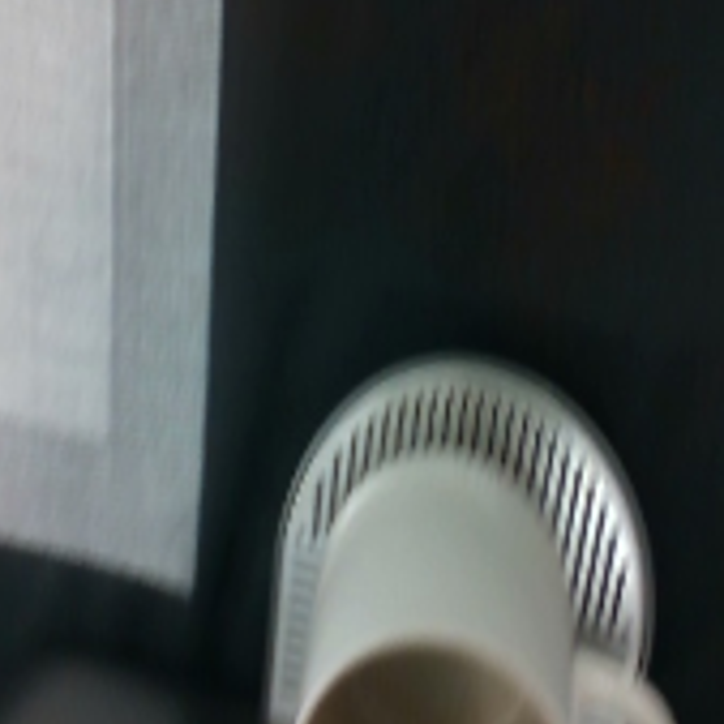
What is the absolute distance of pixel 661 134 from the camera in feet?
1.260

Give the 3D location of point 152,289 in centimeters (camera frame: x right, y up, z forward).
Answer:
(-8.5, 2.0, 42.7)

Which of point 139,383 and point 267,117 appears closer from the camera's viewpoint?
point 267,117

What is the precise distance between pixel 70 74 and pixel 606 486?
23.0cm

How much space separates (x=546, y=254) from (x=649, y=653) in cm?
11.3

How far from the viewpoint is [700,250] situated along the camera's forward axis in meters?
0.393

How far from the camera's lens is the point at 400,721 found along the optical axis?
424mm

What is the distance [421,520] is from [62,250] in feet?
0.550

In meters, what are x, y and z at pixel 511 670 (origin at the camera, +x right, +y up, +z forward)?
(0.046, -0.063, 0.320)

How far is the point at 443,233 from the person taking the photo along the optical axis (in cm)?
40.4

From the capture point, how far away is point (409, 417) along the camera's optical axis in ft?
1.311

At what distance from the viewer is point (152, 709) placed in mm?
443

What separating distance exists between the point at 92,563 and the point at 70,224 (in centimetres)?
10.3

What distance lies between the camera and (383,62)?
0.390 meters

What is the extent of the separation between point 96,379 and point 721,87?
0.844ft

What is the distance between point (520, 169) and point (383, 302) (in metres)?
0.064

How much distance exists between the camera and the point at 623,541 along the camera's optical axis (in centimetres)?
40.1

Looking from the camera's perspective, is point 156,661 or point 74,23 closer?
point 74,23

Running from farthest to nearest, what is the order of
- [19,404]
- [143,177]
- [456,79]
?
[19,404], [143,177], [456,79]

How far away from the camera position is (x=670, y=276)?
39.7 centimetres

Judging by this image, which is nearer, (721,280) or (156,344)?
(721,280)

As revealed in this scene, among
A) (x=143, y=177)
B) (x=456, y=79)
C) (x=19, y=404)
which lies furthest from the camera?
(x=19, y=404)

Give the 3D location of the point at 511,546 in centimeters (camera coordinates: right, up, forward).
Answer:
(5.3, -4.4, 37.2)
